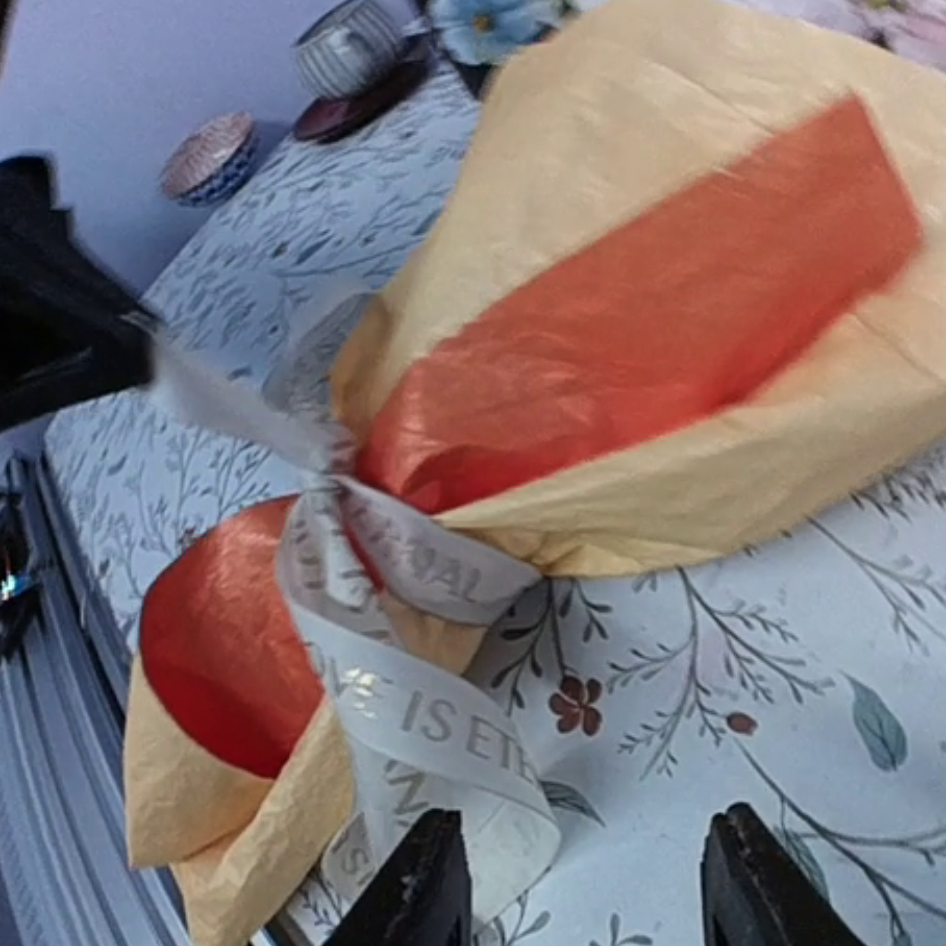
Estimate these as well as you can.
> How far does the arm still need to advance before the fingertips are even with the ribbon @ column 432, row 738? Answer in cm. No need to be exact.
approx. 4cm
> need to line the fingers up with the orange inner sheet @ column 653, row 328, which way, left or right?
right
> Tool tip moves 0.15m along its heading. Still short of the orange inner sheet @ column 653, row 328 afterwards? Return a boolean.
false
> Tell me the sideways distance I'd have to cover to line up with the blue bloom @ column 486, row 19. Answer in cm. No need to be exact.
left 5cm
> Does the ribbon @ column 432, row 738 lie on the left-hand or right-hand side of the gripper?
left
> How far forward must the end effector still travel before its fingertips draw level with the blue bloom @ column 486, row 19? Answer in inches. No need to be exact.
approx. 12in
